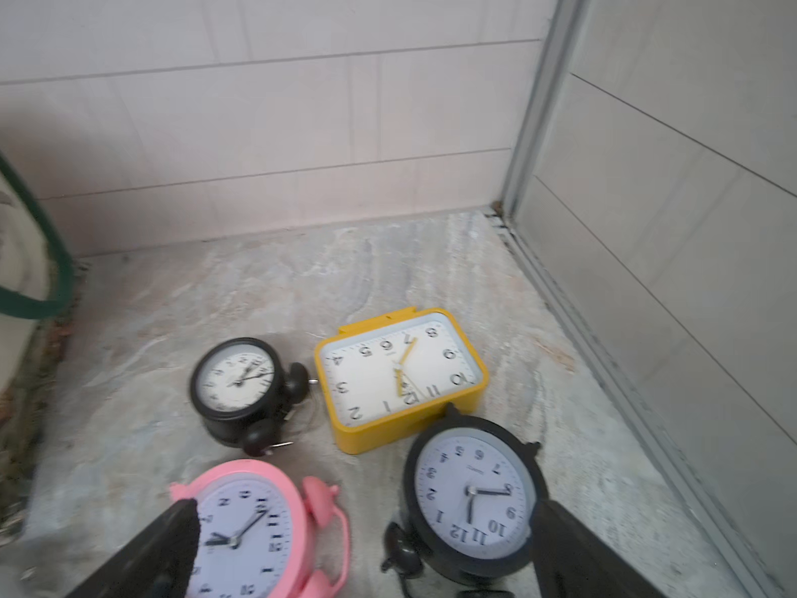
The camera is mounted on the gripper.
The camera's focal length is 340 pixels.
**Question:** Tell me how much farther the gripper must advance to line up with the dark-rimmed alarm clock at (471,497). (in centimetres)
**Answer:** Around 10.4 cm.

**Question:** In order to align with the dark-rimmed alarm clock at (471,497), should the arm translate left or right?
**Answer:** Right.

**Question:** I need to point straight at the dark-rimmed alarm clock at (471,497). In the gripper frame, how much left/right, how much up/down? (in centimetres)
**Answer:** Right: 7.5 cm, down: 13.1 cm.

